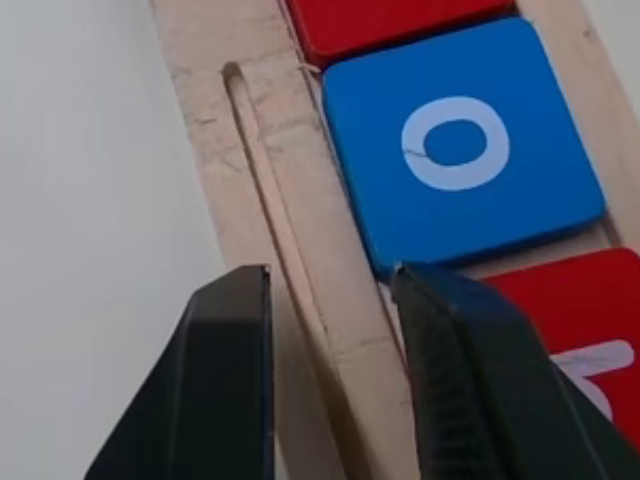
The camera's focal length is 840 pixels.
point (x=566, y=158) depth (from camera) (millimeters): 110
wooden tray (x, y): (x=207, y=24)
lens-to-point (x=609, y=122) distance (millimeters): 119
